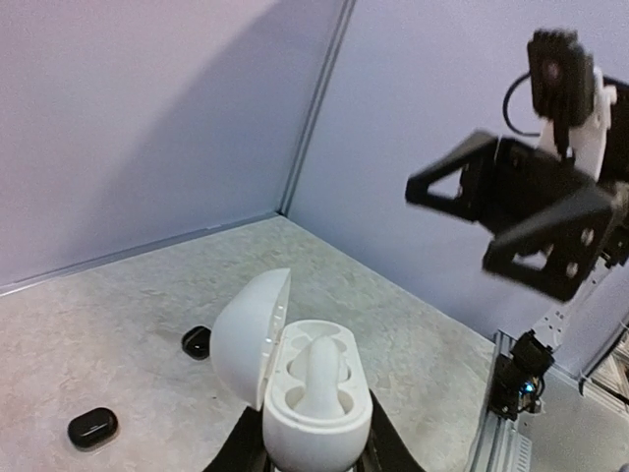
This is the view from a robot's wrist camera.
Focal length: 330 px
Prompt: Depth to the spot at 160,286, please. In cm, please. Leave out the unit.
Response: 56.6

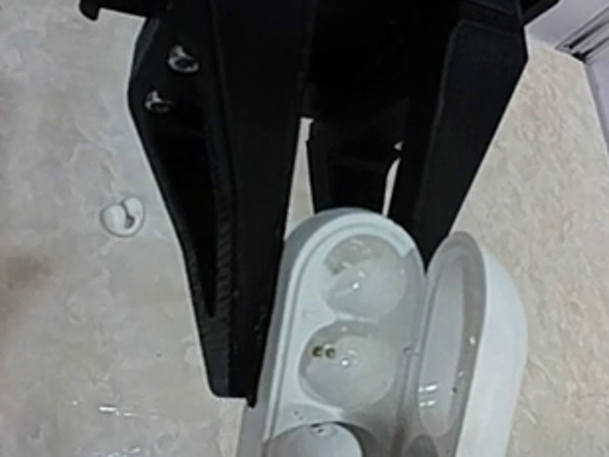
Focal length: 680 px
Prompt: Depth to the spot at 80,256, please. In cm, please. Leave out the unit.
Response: 40.6

